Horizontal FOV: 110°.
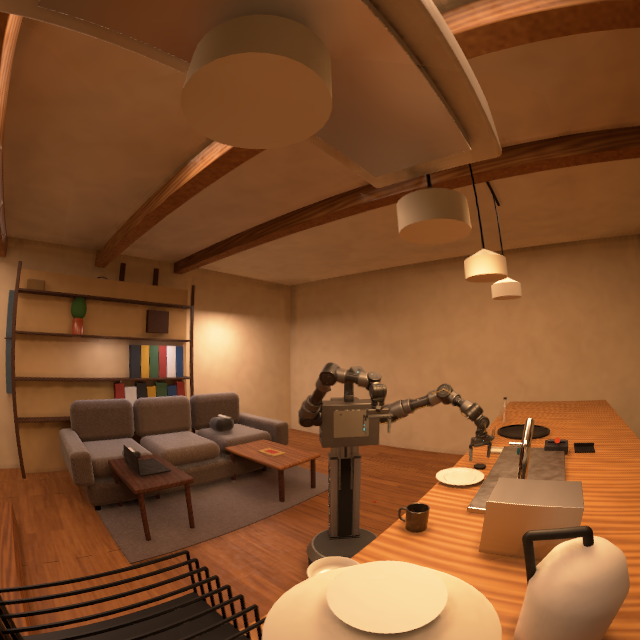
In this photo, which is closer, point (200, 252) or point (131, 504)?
point (131, 504)

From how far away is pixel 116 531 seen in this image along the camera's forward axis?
207.9 cm

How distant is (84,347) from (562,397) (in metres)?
6.335

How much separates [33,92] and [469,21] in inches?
86.16

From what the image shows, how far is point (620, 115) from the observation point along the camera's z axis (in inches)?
46.93

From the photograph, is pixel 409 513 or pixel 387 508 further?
pixel 387 508

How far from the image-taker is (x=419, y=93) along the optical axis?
1.990ft

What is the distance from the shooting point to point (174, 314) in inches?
182.99

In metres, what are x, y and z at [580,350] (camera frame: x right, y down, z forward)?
(3.445, 0.403, 3.449)

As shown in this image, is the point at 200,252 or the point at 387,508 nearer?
the point at 387,508

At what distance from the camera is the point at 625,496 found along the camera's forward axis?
85.0cm

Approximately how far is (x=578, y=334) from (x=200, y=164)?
4.648 meters

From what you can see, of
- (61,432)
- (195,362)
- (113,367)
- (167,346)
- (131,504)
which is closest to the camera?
(131,504)

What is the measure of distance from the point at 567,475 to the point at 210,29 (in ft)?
7.019

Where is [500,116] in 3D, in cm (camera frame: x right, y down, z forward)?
(110.9, -125.1, 156.8)

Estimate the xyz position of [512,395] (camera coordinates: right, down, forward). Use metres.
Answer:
(2.685, 1.053, 4.029)

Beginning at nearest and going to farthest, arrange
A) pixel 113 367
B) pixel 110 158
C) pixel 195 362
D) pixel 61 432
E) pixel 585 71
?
1. pixel 585 71
2. pixel 110 158
3. pixel 61 432
4. pixel 113 367
5. pixel 195 362

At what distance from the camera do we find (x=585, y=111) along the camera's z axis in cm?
129.0

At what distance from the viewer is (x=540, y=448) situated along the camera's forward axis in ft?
5.475

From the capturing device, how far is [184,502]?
9.515 feet

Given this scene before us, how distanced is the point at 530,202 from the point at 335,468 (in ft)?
9.745

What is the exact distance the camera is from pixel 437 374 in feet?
15.753

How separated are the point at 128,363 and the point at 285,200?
3.069 metres
